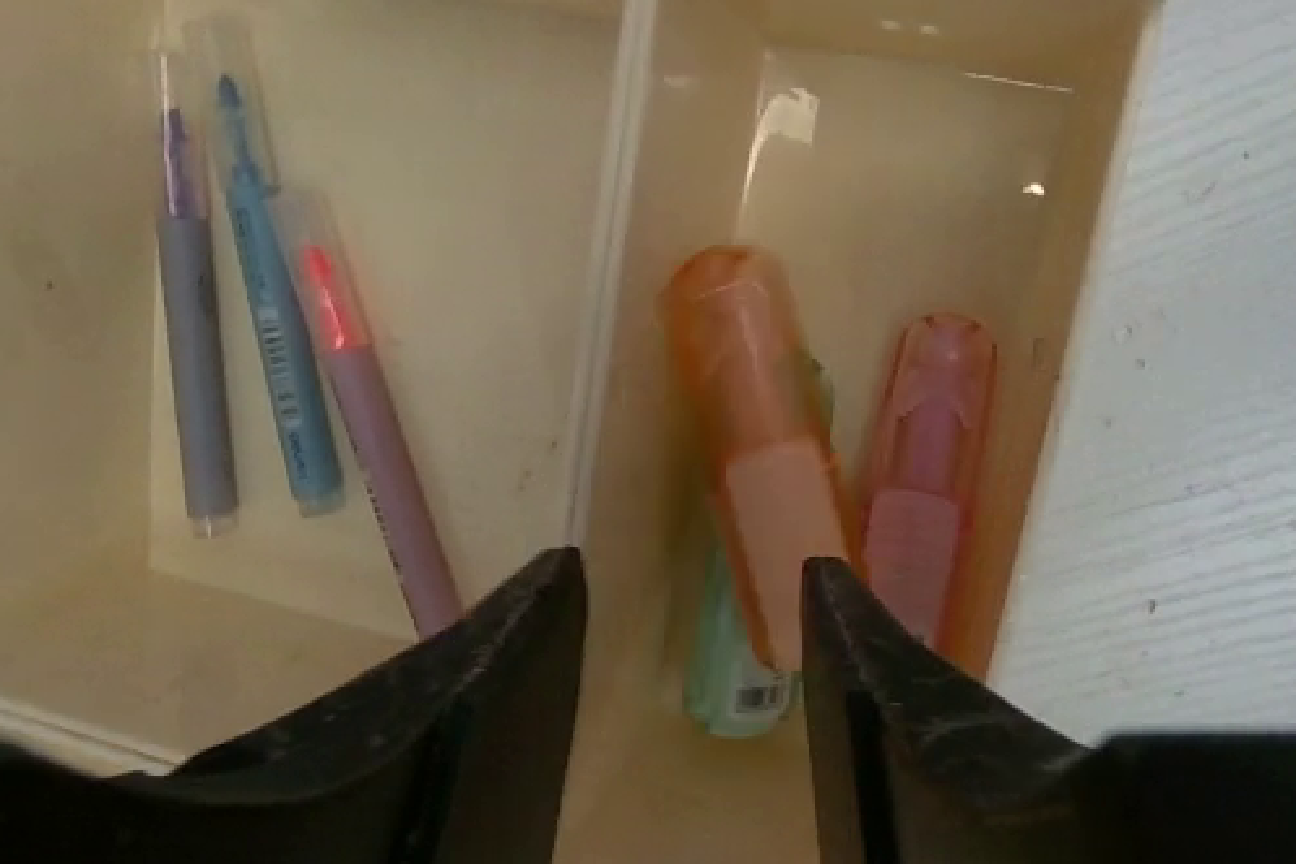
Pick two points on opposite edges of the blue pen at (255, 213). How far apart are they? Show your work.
True size ~ 12.0 cm
Edges: (213, 22), (321, 512)
Apparent size = sqrt((321 - 213)**2 + (512 - 22)**2) = 502 px
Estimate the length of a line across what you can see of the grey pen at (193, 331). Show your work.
True size ~ 11.9 cm
Edges: (165, 52), (214, 533)
Apparent size = sqrt((214 - 165)**2 + (533 - 52)**2) = 483 px
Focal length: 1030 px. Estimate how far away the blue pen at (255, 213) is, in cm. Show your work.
Depth = focal length * true size / apparent size = 1030 * 12.0 / 502 = 24.6 cm
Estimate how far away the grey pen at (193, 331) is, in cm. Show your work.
Depth = focal length * true size / apparent size = 1030 * 11.9 / 483 = 25.4 cm
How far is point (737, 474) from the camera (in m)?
0.198
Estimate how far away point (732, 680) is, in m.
0.230
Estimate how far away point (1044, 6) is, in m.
0.149
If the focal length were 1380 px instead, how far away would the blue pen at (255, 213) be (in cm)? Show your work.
Depth = focal length * true size / apparent size = 1380 * 12.0 / 502 = 33.0 cm
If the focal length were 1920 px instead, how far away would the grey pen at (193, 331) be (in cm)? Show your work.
Depth = focal length * true size / apparent size = 1920 * 11.9 / 483 = 47.3 cm
